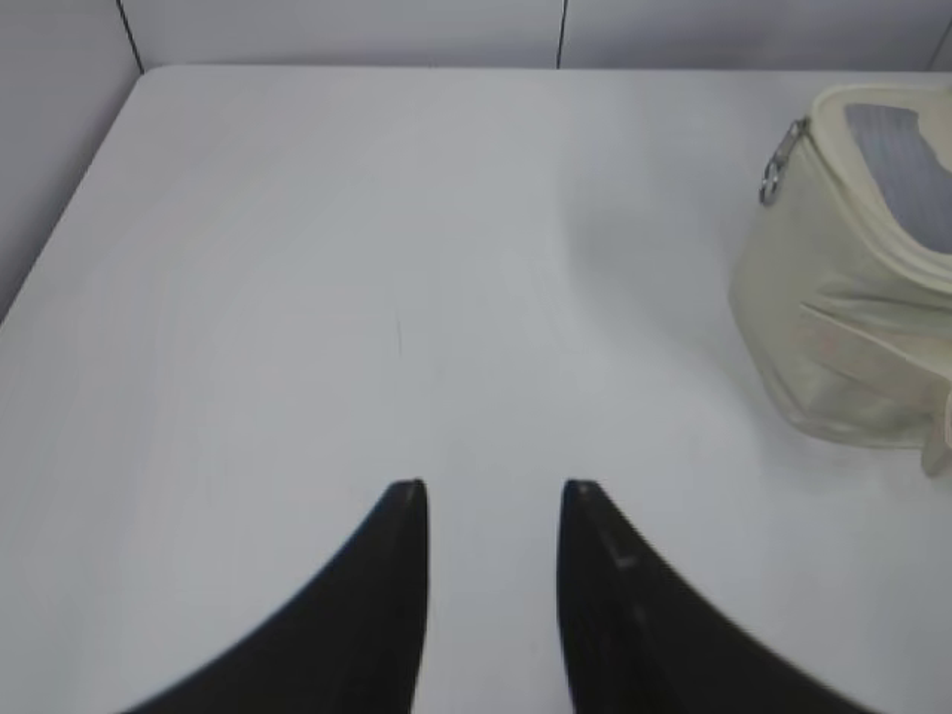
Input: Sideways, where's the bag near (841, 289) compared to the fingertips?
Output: Right by 7 in.
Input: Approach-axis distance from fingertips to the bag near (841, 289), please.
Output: 10 in.
